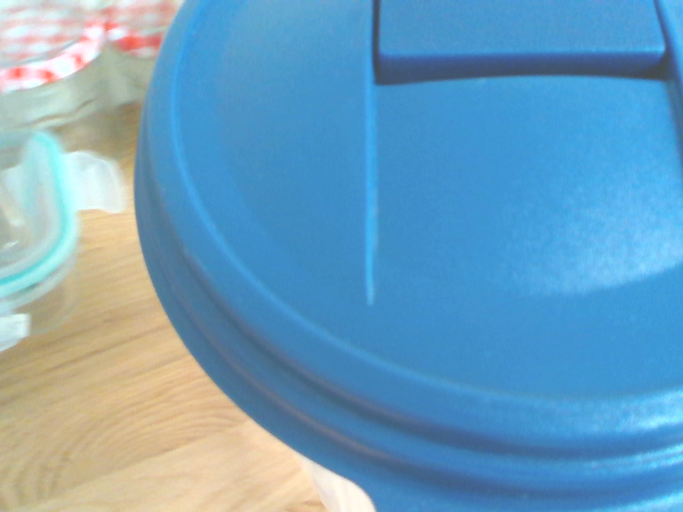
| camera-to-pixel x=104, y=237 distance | 16.4in. |
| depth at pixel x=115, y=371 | 14.2in. |
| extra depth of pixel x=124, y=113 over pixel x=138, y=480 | 5.8in. |
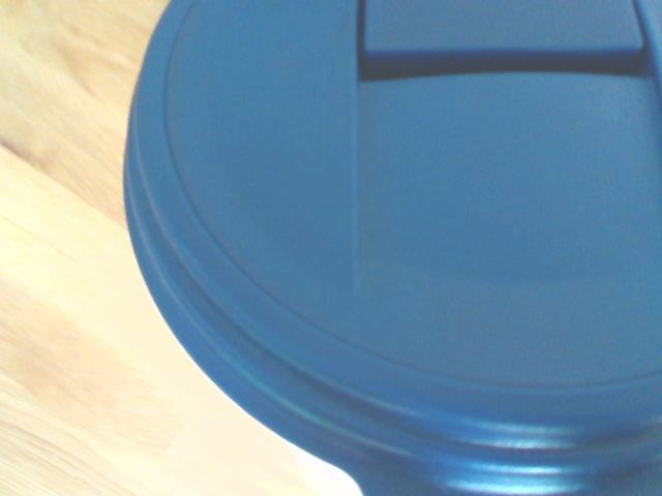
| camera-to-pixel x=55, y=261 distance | 13.8in. |
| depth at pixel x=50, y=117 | 13.6in. |
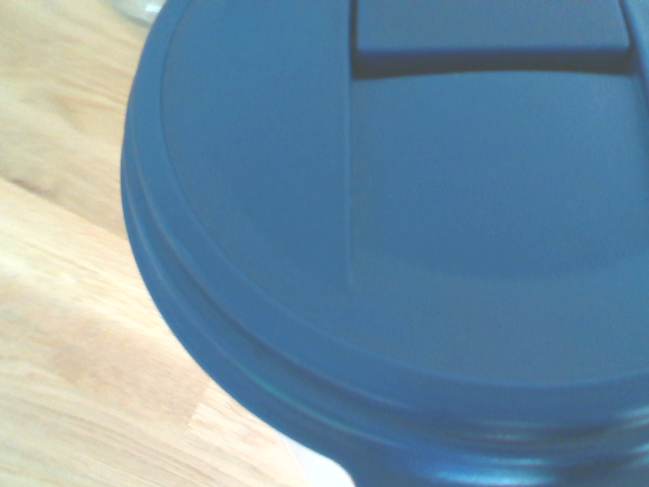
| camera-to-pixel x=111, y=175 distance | 16.6in. |
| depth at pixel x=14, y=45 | 16.2in. |
